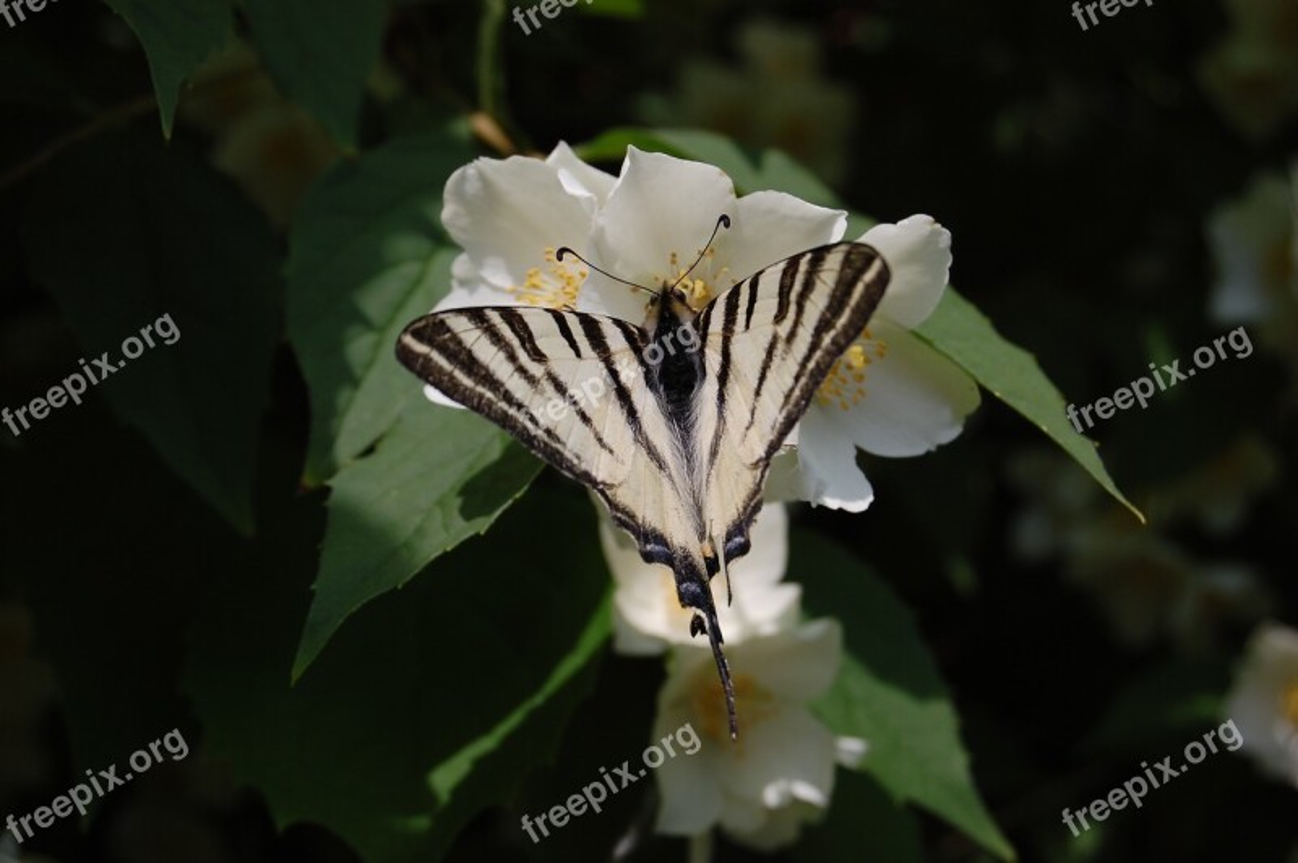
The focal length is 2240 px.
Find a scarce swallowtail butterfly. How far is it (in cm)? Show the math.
Position in the image: (664, 401)
Edges: (421, 377), (825, 377)
Span in the image = 825 - 421 = 404 px
True span ~ 4.9 cm
Depth = focal length * true span / span in the image = 2240 * 4.9 / 404 = 27.2 cm
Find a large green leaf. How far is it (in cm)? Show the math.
Position in the image: (938, 328)
Edges: (617, 128), (1143, 518)
Span in the image = sqrt((1143 - 617)**2 + (518 - 128)**2) = 655 px
True span ~ 8.3 cm
Depth = focal length * true span / span in the image = 2240 * 8.3 / 655 = 28.4 cm
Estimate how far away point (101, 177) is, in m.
0.338
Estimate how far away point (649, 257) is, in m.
0.281
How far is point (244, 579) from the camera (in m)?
0.332
